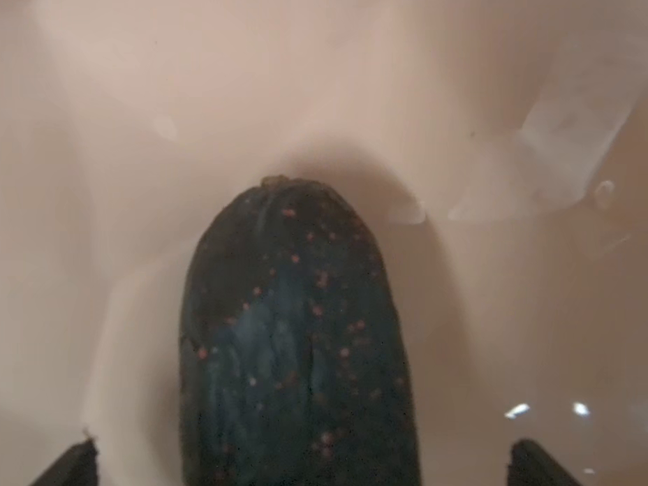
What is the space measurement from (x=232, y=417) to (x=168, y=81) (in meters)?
0.06

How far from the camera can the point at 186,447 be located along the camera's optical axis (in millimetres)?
90

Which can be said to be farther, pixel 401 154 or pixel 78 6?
pixel 401 154

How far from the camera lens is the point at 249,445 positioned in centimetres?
8.2

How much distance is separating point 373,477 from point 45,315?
0.240 feet

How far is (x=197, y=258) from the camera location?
0.300 feet

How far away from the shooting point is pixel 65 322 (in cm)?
10.2

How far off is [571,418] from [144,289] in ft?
0.38

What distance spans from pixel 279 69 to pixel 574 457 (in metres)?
0.12

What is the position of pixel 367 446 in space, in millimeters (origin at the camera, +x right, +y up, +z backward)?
(7, -32, -85)

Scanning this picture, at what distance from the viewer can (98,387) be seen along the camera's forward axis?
10.9 cm

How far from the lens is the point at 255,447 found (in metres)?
0.08

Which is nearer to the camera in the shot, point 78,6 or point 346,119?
point 78,6

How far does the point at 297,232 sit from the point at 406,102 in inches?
1.68

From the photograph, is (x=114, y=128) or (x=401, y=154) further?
(x=401, y=154)

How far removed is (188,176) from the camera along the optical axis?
0.10m

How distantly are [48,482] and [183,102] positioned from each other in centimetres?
6.8

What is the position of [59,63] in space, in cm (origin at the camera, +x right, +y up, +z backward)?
(-5.0, 3.2, -8.4)

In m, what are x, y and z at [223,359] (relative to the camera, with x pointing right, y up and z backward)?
(-0.017, -0.018, -0.080)

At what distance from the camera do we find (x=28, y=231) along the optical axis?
0.09m

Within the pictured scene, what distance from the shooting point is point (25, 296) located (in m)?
0.10
